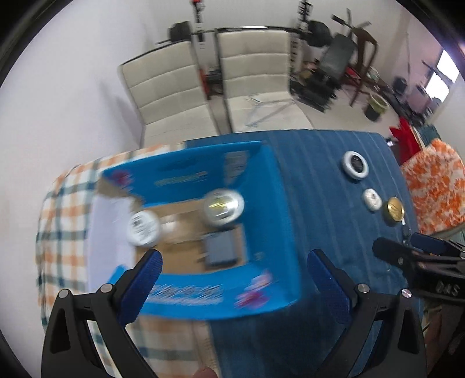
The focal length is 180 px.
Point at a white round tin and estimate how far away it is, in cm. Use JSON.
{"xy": [144, 228], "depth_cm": 30.3}
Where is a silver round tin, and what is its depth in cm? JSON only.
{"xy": [224, 207], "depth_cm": 28.7}
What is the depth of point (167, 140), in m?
0.84
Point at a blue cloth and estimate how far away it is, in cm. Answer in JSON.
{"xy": [328, 186], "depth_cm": 35.3}
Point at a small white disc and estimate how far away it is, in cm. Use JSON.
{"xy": [372, 199], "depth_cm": 31.8}
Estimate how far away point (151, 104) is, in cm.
81.1
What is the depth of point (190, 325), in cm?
26.9
